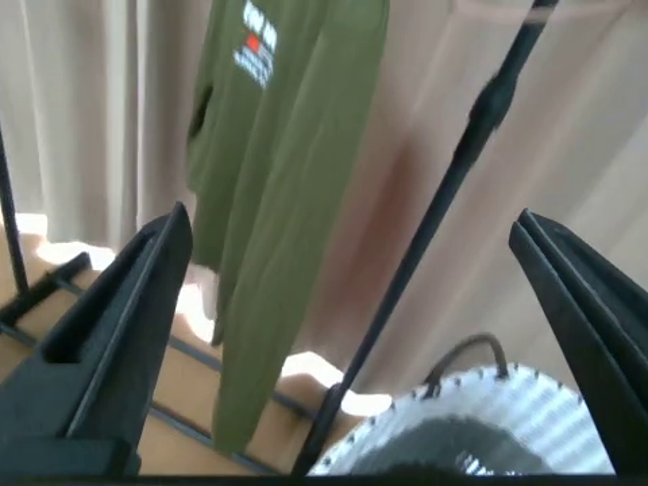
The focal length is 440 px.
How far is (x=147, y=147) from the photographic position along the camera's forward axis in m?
0.820

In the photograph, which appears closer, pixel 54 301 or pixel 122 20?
pixel 122 20

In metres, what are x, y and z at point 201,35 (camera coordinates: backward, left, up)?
(-0.687, 0.191, 0.325)

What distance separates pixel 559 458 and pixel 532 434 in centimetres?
5.4

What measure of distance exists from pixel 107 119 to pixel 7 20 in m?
0.249

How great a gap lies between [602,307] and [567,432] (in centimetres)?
70.6

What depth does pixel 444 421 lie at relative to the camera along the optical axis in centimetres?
69.0

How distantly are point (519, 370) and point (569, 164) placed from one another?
30.9 cm

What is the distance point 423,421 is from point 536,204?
37.7 centimetres

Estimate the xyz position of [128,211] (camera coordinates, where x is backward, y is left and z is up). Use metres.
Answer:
(-0.975, 0.433, 0.071)

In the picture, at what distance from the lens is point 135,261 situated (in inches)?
4.13

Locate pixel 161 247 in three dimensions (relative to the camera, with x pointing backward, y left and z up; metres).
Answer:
(-0.109, 0.040, -0.001)

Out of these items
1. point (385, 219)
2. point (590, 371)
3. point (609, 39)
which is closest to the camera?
point (590, 371)

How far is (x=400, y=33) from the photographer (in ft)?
1.933

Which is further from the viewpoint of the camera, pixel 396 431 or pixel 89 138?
pixel 89 138

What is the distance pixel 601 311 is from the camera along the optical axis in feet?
0.319

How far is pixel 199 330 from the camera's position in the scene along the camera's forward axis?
1018 millimetres

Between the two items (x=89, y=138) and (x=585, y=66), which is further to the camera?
(x=89, y=138)

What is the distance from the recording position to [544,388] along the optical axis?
643mm

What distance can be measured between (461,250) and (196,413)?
0.608 meters

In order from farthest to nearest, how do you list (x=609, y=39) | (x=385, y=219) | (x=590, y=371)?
(x=385, y=219) → (x=609, y=39) → (x=590, y=371)

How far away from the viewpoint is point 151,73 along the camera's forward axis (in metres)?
0.697

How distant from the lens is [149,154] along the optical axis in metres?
0.837
